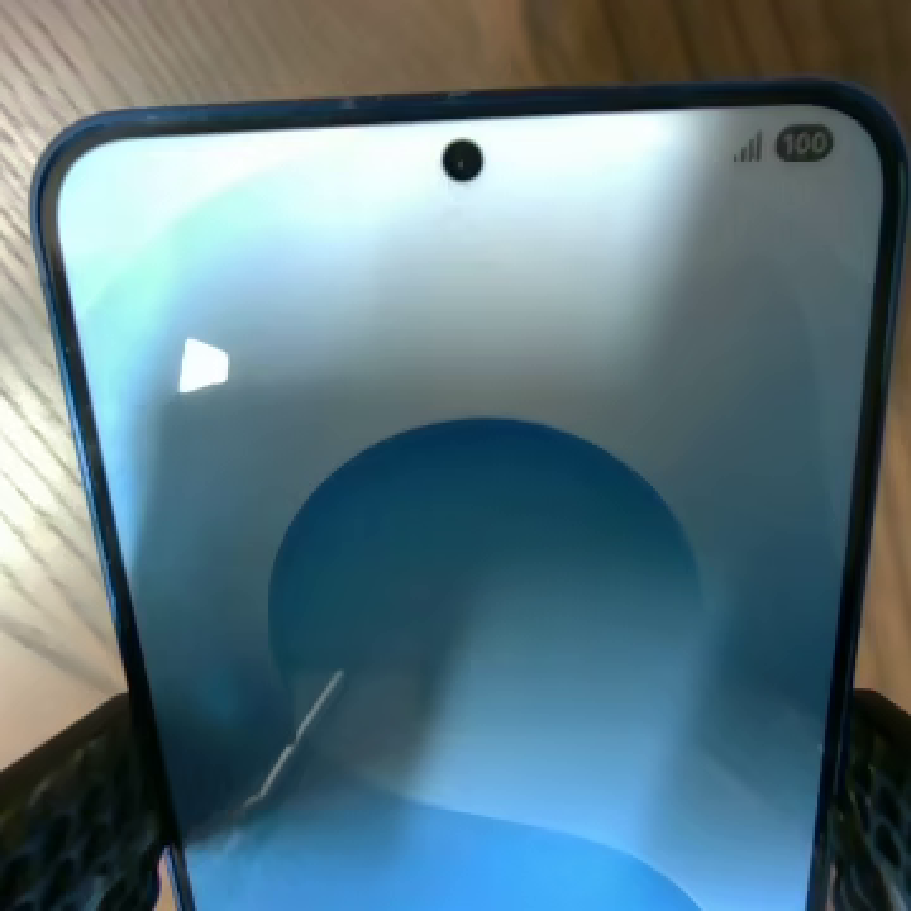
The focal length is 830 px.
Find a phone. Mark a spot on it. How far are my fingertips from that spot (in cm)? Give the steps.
Where the fingertips would meet: at (468, 747), depth: about 9.5 cm
Phone: at (474, 330), depth: about 7.2 cm
Forward = object depth - fingertip depth = 7.2 - 9.5 = -2.3 cm
Right of the fingertips: about 0.1 cm
Down from the fingertips: about -4.5 cm
Straight-line distance = sqrt(forward^2 + right^2 + down^2) = sqrt((-2.3)^2 + 0.1^2 + (-4.5)^2) = 5.1 cm
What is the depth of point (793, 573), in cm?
7.9
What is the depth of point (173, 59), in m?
0.17
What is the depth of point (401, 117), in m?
0.07
